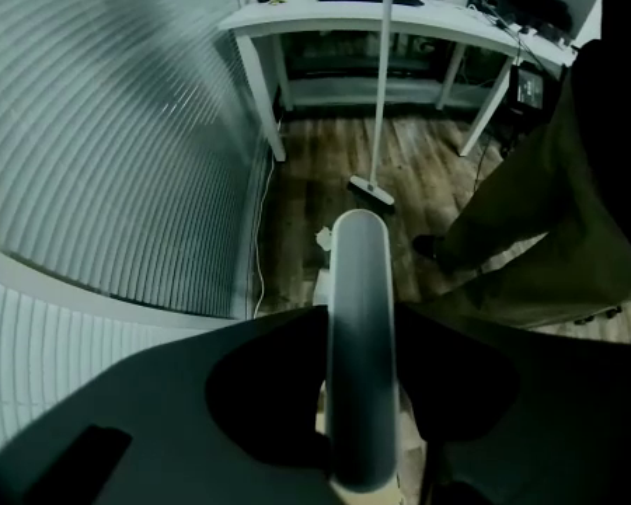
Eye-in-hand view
Looking at this photo, what's the depth of pixel (213, 54)?
[A] 0.528 m
[B] 1.159 m
[C] 2.543 m
[D] 0.241 m
Answer:
A
Is pixel (422, 135) less than 0.47 m away from where the picture was taken?
[A] Yes
[B] No
Answer:
B
Along the viewing direction, how far away is pixel (250, 241)?
[A] 0.938 m
[B] 3.684 m
[C] 1.859 m
[D] 7.300 m
Answer:
A
Estimate depth: pixel (352, 195).
[A] 1.767 m
[B] 0.998 m
Answer:
B
Report the point-to-point distance between pixel (191, 122) and pixel (250, 241).
[A] 0.271 m
[B] 0.529 m
Answer:
B
Any idea how far pixel (481, 126) is from pixel (213, 54)?
[A] 1.331 m
[B] 0.821 m
Answer:
A
Find the depth of pixel (191, 122).
[A] 0.999 m
[B] 0.525 m
[C] 1.903 m
[D] 0.276 m
Answer:
B
